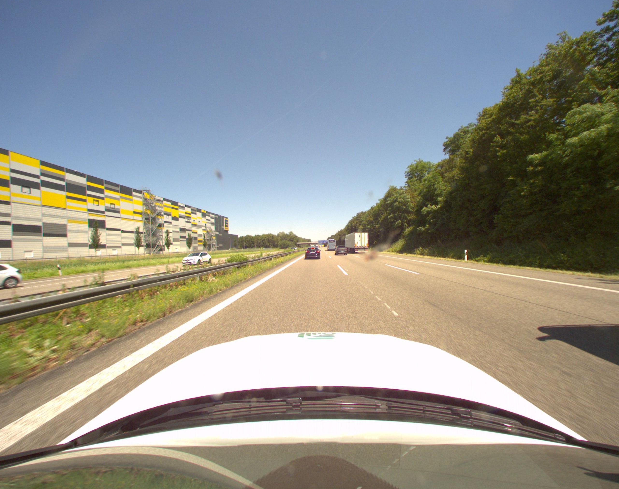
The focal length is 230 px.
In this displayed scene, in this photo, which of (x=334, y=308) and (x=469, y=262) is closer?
(x=334, y=308)

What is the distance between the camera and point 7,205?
59806 millimetres

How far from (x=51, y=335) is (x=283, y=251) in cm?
3326

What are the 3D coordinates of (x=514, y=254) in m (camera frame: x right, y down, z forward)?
(15.58, 0.79, 17.60)

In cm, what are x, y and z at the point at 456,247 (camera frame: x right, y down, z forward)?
(1689, 38, 2663)

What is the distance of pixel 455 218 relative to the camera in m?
28.9

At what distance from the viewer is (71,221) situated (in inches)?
2954

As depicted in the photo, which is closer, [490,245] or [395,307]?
[395,307]

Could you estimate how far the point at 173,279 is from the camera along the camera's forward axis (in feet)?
26.6

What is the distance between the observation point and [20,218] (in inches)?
2452

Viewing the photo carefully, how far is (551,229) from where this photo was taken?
16.9m

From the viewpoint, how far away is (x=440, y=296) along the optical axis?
22.5 ft

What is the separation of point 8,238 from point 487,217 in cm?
10022

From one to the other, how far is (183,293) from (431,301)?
741 cm

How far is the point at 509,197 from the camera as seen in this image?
20015 mm

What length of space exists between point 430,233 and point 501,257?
16.1m

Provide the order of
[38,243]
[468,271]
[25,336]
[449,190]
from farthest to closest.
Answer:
[38,243] → [449,190] → [468,271] → [25,336]

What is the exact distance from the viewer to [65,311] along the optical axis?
504cm

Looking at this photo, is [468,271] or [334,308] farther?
[468,271]

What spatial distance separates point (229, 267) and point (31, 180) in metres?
90.1

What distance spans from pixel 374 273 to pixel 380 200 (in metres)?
60.4

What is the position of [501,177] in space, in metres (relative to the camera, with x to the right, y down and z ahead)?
(18.79, -6.44, 22.64)

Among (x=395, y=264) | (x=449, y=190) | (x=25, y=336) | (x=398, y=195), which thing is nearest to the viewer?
(x=25, y=336)
